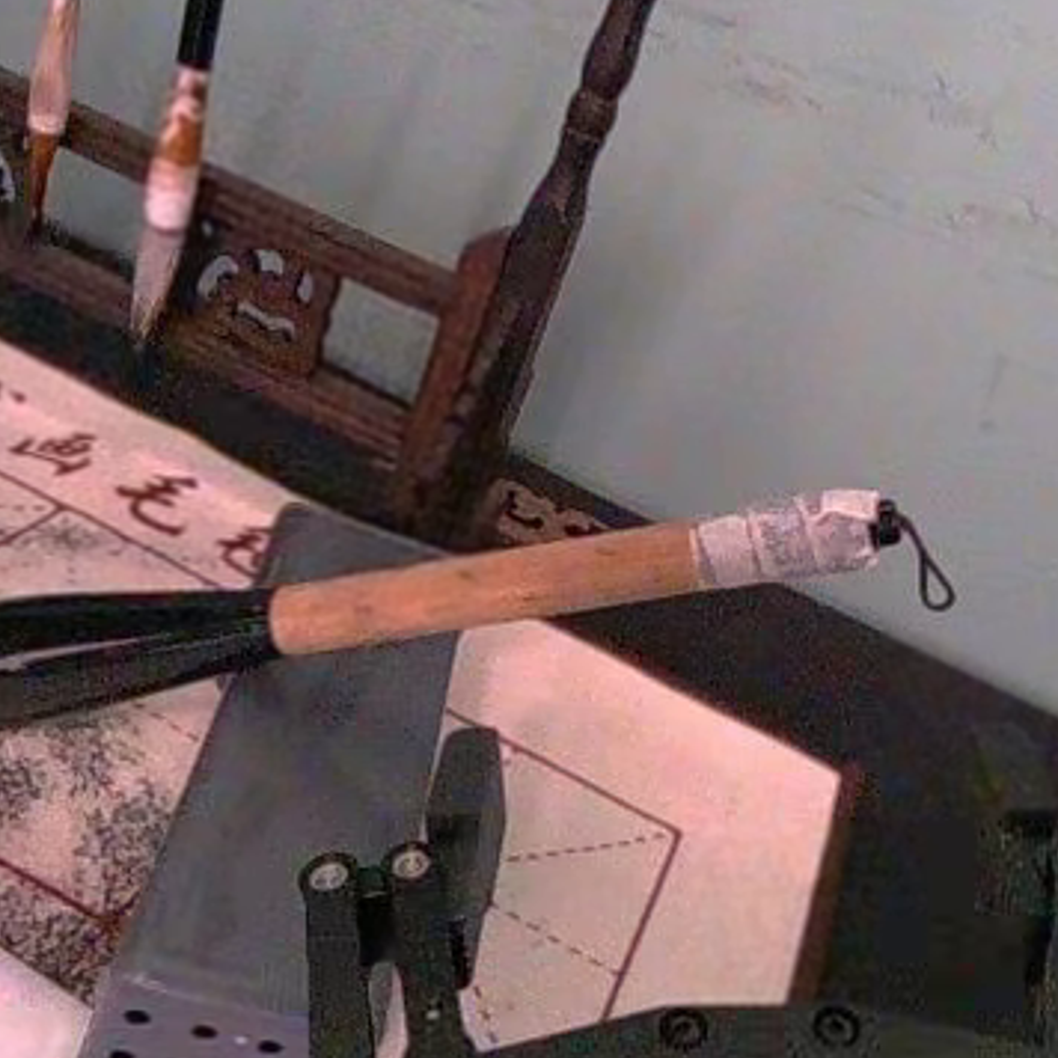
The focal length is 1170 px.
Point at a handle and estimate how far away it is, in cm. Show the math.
Pixel: (818, 533)
Opposite edges: (270, 630), (876, 523)
Apparent size = √((876 − 270)² + (630 − 523)²) = 615 px
Real size ≈ 11.4 cm
Depth = focal length × real size ÷ apparent size = 1170 × 11.4 ÷ 615 = 21.7 cm
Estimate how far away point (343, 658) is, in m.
0.242
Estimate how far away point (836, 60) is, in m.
0.383
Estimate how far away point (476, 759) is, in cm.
15.6
